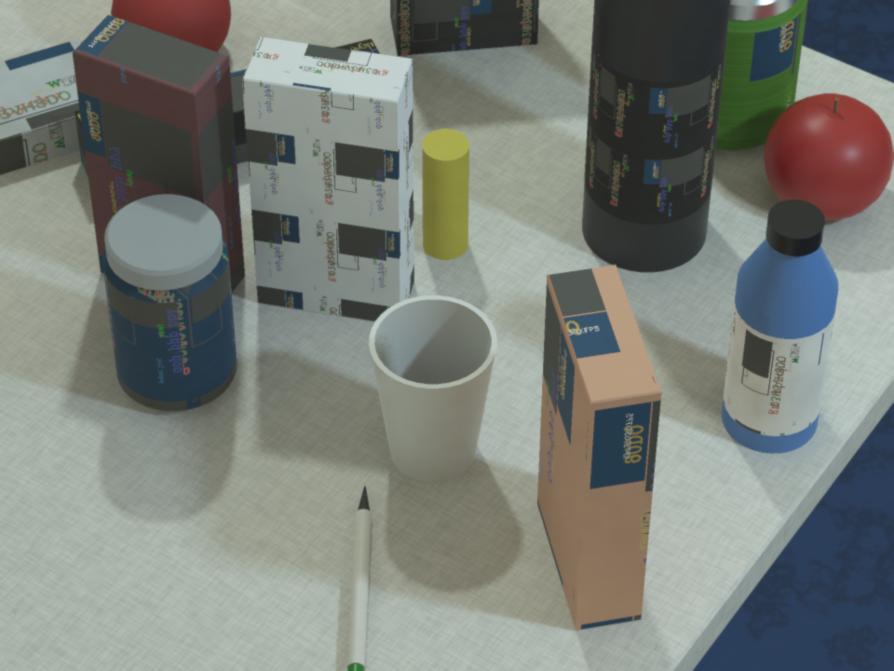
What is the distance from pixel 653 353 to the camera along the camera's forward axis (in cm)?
155.0

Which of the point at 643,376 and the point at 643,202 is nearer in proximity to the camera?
the point at 643,376

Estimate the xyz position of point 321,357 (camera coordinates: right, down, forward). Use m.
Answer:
(-0.073, 0.013, 1.547)

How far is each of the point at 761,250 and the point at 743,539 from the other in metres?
0.16

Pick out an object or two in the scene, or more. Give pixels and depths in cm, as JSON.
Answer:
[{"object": "cylinder", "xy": [445, 194], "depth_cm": 156.3}, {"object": "jar", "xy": [169, 302], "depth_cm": 144.6}]

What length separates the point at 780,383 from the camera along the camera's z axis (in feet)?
4.77

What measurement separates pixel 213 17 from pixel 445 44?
154 mm

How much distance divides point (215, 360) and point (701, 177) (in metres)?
0.30

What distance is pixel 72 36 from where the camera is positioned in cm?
174.4

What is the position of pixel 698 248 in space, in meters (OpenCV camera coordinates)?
(0.152, -0.052, 1.605)

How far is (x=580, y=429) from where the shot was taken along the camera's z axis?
131.3 centimetres

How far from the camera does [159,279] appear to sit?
4.714 feet

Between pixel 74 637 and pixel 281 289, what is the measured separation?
0.26 m

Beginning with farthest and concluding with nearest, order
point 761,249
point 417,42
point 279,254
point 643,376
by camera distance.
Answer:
point 417,42
point 279,254
point 761,249
point 643,376

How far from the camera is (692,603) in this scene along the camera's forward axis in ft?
4.67

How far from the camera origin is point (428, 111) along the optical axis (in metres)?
1.70

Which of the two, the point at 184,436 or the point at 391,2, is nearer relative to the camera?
the point at 184,436

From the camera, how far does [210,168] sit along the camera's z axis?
4.906 ft
